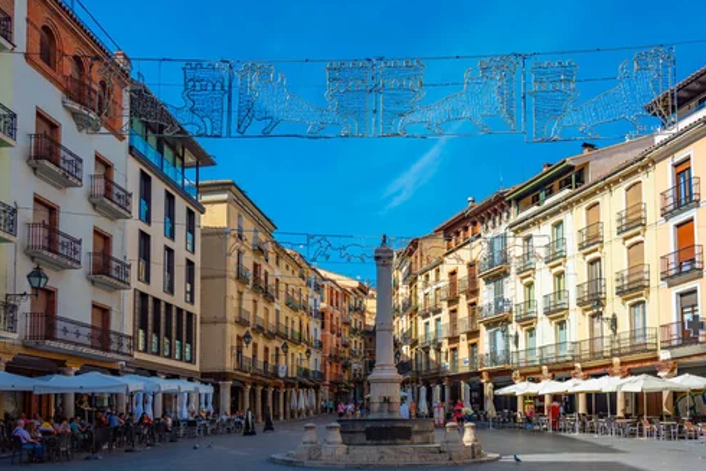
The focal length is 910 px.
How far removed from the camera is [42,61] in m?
30.8

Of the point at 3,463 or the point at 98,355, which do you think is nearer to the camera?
the point at 3,463

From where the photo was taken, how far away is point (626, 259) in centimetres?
4306

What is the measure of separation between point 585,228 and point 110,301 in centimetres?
2423

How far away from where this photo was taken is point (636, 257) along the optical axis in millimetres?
42275

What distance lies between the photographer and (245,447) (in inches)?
1169

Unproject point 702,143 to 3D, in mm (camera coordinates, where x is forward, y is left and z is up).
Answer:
(36752, -14095, 3720)

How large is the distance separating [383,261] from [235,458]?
692 centimetres

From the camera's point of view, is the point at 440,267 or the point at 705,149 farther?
the point at 440,267

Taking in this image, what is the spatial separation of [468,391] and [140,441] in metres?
33.9

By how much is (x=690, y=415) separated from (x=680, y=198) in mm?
9034

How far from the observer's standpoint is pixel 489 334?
60.5 metres

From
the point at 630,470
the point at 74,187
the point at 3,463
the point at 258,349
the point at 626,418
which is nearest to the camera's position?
the point at 630,470

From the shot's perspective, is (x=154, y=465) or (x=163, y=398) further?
(x=163, y=398)

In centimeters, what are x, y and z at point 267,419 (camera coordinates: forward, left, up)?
(4300, 404, -869)

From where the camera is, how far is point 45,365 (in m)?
30.3

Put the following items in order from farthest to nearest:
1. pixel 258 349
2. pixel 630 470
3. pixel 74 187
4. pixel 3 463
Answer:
pixel 258 349 → pixel 74 187 → pixel 3 463 → pixel 630 470

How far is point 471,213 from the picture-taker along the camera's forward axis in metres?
64.4

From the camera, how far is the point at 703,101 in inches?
1546

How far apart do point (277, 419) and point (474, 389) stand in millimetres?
15304

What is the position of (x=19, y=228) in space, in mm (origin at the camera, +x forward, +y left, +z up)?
(28801, 10448, 223)

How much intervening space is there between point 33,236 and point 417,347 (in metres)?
51.0

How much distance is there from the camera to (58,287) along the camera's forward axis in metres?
31.7
